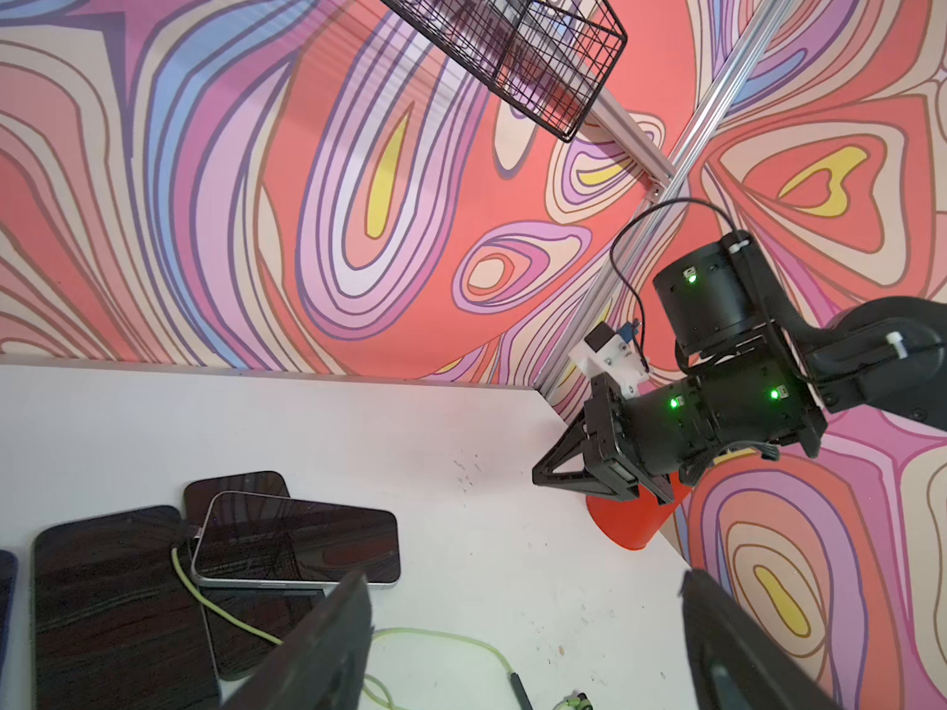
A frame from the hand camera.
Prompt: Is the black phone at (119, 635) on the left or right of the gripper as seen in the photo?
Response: It's left for the black phone at (119, 635).

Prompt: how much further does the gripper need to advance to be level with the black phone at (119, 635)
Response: Around 0.083m forward.

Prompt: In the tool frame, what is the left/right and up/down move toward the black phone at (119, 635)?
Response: You'd move 0.236m left and 0.152m down.

